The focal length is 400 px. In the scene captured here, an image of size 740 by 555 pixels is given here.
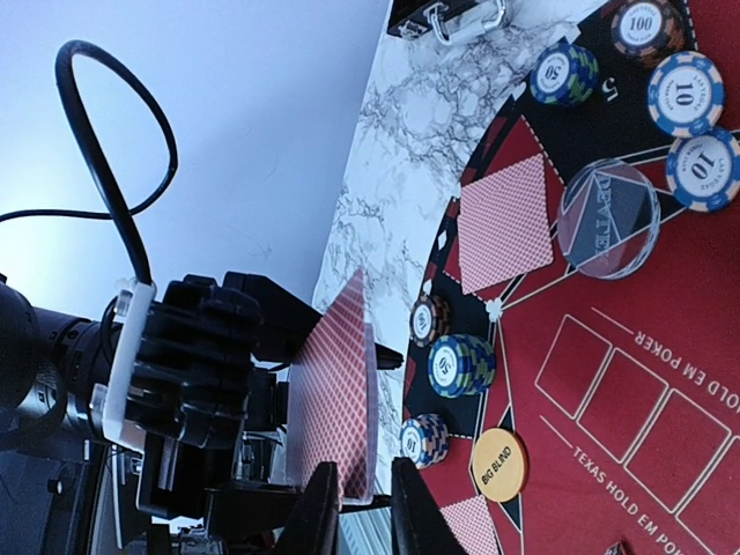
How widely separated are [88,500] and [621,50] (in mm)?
5596

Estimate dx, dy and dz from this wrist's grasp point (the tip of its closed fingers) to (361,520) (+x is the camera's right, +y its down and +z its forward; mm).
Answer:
(0, 224, 297)

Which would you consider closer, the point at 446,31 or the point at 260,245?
the point at 446,31

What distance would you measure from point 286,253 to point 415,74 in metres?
0.392

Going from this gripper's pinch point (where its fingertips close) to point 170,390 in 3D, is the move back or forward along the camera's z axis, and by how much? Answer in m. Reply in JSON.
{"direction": "back", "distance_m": 0.021}

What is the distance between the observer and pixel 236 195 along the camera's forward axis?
62.0cm

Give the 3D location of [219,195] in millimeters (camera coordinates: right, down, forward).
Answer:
(-229, -127, 612)

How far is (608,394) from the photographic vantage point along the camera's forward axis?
6.40 inches

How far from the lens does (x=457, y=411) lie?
27.3cm

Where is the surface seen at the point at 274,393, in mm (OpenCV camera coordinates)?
(-115, 160, 512)

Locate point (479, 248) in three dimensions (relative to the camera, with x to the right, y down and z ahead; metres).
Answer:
(0.085, -0.019, 0.276)

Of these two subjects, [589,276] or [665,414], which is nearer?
[665,414]

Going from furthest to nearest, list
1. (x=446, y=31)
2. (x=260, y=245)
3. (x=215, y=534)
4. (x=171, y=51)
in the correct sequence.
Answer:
(x=260, y=245), (x=171, y=51), (x=446, y=31), (x=215, y=534)

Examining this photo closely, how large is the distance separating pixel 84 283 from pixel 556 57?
0.753 meters

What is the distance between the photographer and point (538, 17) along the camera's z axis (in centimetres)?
22.8

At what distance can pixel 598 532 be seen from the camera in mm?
145

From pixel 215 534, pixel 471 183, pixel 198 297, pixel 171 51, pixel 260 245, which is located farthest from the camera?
pixel 260 245

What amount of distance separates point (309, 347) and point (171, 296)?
82 mm

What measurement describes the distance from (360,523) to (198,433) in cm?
40.9

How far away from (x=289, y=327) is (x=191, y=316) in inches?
3.52

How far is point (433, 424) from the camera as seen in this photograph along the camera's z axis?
27.8 centimetres

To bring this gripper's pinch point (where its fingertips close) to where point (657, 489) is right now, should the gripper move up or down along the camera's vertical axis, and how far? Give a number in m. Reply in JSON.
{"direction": "down", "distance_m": 0.043}

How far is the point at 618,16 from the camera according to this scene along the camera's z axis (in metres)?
0.150

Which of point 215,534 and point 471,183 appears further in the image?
point 471,183

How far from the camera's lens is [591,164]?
0.180 meters

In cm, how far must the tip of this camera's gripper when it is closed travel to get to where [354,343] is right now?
4.1

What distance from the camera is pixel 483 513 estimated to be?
22.5cm
